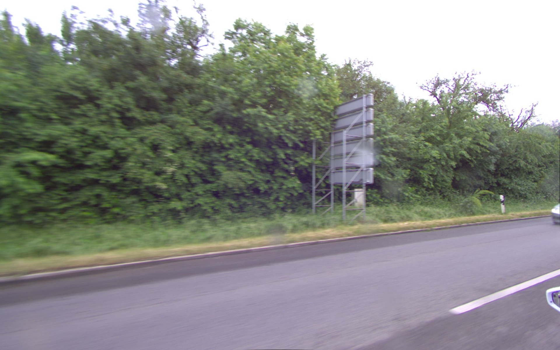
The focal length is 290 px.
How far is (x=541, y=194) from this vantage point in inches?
953

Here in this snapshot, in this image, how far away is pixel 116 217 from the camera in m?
9.16

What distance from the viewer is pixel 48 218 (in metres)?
8.00

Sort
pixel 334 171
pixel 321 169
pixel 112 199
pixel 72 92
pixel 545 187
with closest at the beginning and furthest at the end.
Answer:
pixel 72 92 < pixel 112 199 < pixel 334 171 < pixel 321 169 < pixel 545 187

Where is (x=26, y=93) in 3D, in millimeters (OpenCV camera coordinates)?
(-6899, -2180, 7757)

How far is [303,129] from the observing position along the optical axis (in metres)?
12.6

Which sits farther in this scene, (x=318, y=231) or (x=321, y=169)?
(x=321, y=169)

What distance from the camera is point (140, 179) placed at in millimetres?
9061

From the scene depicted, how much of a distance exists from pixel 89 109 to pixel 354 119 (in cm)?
902

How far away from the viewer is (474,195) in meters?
18.0

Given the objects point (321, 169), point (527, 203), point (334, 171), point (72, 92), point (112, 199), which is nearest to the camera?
point (72, 92)

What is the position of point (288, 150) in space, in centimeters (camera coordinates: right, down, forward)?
(28, -106, 1183)

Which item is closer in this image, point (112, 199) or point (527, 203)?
point (112, 199)

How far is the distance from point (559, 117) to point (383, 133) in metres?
50.4

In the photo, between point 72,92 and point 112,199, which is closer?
point 72,92

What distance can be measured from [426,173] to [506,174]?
1035 centimetres

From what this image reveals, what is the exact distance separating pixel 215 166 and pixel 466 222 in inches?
400

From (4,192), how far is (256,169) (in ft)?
24.4

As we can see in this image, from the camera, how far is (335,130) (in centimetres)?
1352

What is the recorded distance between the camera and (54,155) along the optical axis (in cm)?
779

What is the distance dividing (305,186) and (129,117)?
291 inches

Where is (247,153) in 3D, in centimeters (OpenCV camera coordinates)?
(-133, -84, 1089)

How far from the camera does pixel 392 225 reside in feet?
32.7
